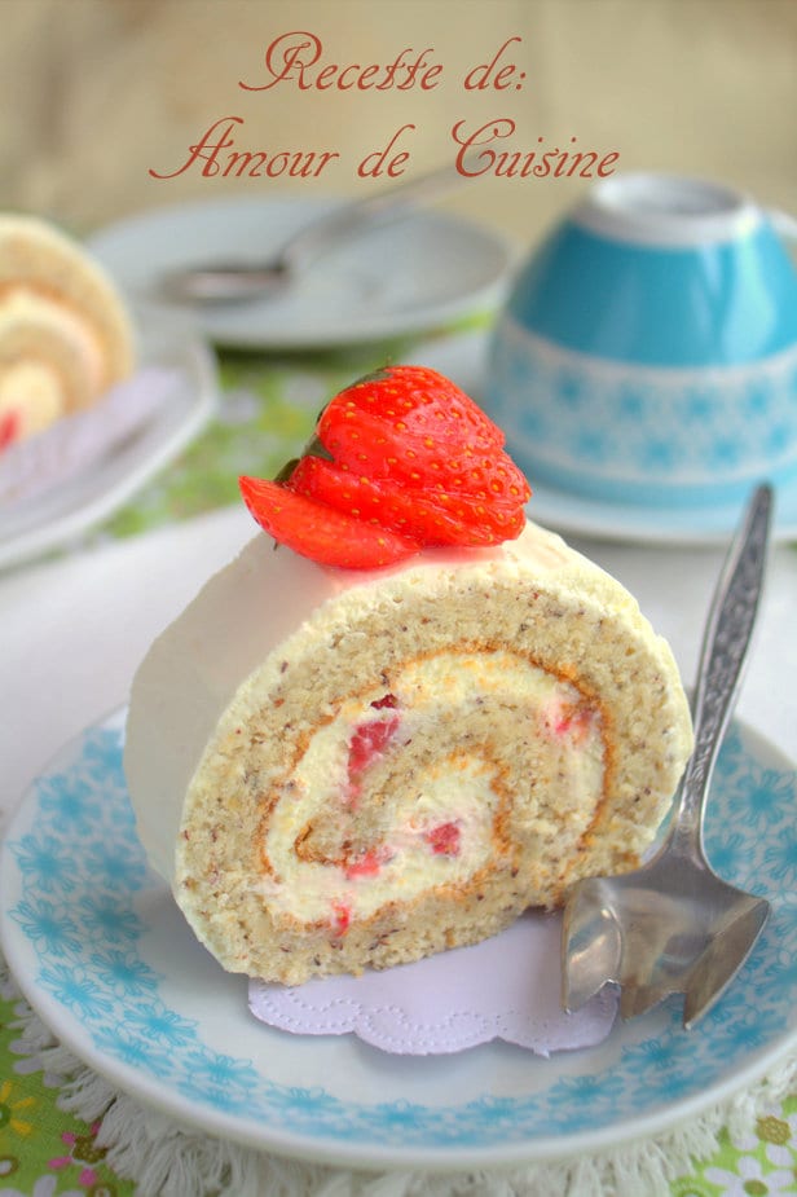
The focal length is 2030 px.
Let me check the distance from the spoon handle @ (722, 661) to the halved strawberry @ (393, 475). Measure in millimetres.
roughly 88 millimetres
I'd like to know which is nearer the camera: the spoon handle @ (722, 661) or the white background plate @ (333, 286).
the spoon handle
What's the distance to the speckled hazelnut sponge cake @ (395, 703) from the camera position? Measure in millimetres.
roughly 333 millimetres
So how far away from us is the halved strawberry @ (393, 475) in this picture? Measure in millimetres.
roughly 320 millimetres
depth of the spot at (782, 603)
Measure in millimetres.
roughly 452 millimetres
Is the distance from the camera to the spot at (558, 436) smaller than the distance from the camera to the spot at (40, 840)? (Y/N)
N
